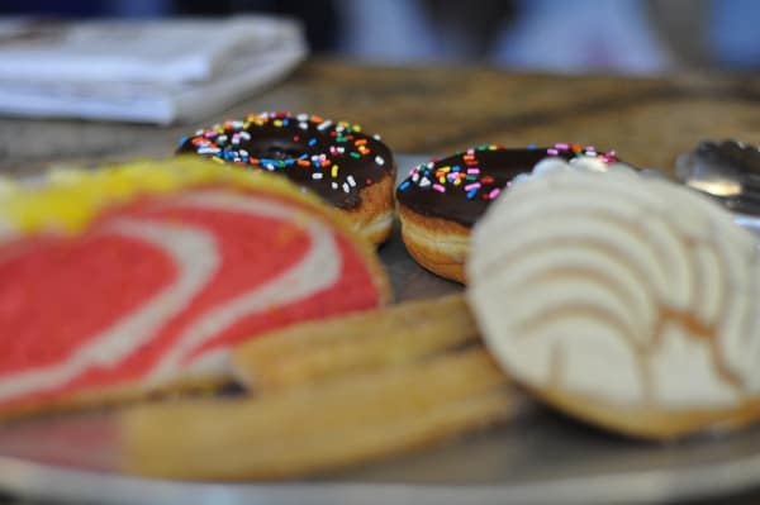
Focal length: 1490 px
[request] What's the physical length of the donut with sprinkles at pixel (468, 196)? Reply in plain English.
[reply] 3.4 in, roughly.
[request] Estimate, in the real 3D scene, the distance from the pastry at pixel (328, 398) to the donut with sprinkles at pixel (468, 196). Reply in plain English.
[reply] Approximately 5.8 in.
